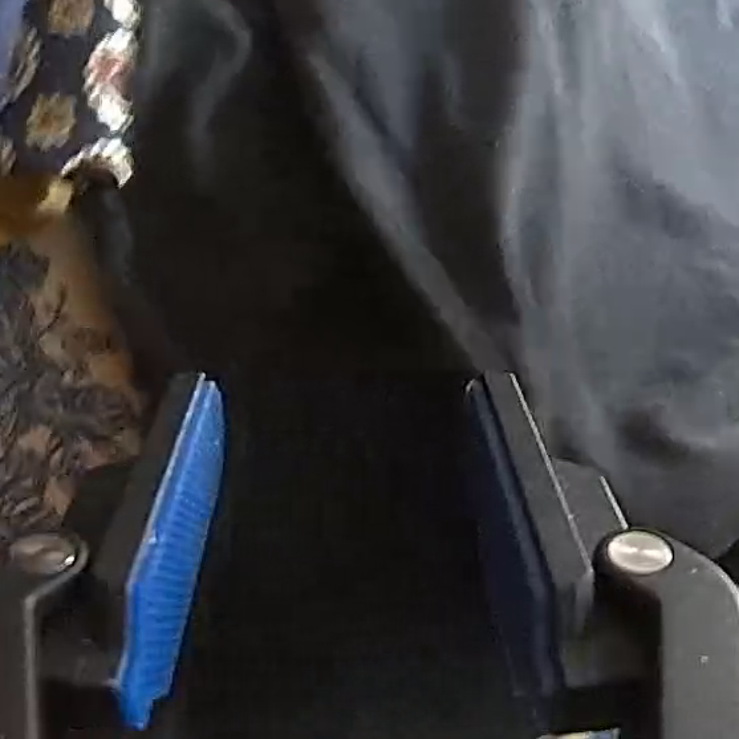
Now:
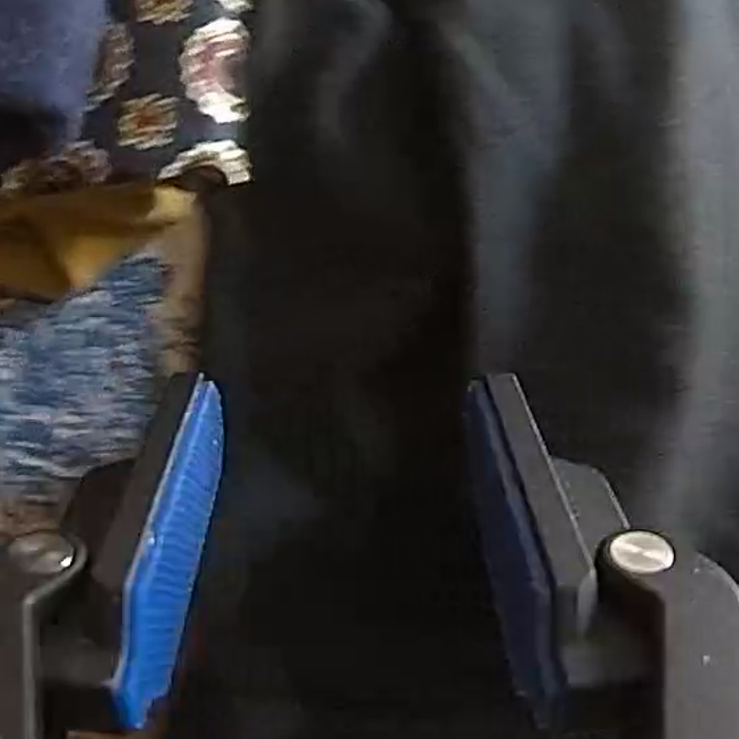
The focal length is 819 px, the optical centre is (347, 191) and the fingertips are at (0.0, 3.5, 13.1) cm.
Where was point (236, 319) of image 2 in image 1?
[123, 310]
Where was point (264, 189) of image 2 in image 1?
[140, 191]
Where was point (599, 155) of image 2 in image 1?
[441, 181]
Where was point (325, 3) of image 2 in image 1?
[200, 23]
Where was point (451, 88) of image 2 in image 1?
[313, 111]
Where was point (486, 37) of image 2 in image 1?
[346, 68]
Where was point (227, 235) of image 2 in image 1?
[111, 232]
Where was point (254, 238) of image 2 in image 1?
[133, 236]
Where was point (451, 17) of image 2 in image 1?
[317, 47]
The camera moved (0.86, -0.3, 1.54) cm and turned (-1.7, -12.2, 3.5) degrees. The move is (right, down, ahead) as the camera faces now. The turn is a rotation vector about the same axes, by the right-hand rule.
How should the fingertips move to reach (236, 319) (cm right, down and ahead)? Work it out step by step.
In image 1: (123, 310)
Lens distortion: too large to triangulate
Depth ≈ 13.8 cm
Right of the camera = (x - centre x) · depth / focal length = (236 - 347) · 13.8 / 819 = -1.9 cm
Down from the camera = (y - centre y) · depth / focal length = (319 - 191) · 13.8 / 819 = 2.2 cm
From the fingertips = (right, down, depth) - fingertips = (-1.9, 2.2, 13.8) - (0.0, 3.5, 13.1) = (-1.9, -1.3, 0.7) cm
Between the fingers? maybe
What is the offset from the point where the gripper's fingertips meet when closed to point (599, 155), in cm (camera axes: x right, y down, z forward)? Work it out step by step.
In image 1: (441, 181)
Lens distortion: too large to triangulate
Depth ≈ 14.9 cm
Right of the camera = (x - centre x) · depth / focal length = (599 - 347) · 14.9 / 819 = 4.6 cm
Down from the camera = (y - centre y) · depth / focal length = (155 - 191) · 14.9 / 819 = -0.7 cm
From the fingertips = (right, down, depth) - fingertips = (4.6, -0.7, 14.9) - (0.0, 3.5, 13.1) = (4.6, -4.2, 1.8) cm
Between the fingers? no
